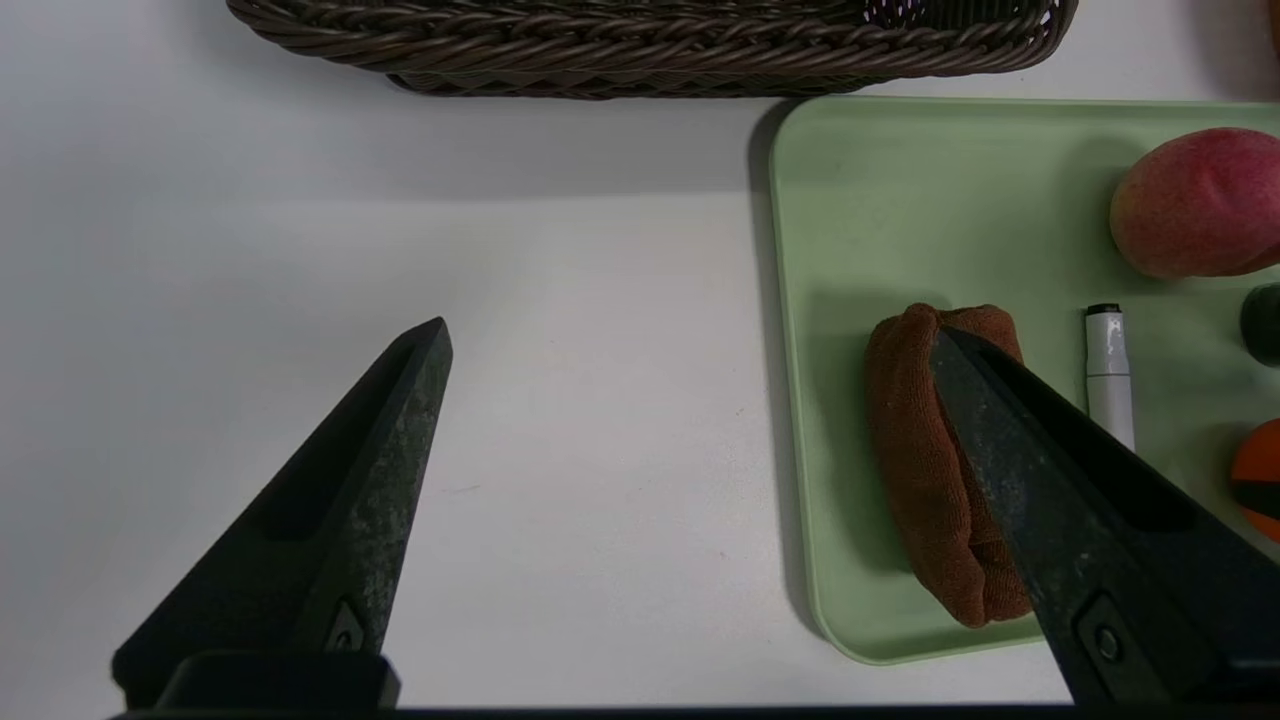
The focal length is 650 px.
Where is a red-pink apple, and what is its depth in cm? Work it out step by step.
Position in the image: (1195, 201)
Endpoints: (1195, 132), (1195, 276)
Apparent span = 276 − 132 = 144 px
Real span ≈ 6.7 cm
Distance = focal length × real span / apparent span = 650 × 6.7 / 144 = 30.2 cm
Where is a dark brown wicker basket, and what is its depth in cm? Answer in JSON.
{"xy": [649, 45], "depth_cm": 20.6}
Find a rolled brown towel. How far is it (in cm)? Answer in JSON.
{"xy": [931, 461], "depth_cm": 25.6}
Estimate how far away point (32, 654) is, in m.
0.245
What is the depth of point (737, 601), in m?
0.291
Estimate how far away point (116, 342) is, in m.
0.262
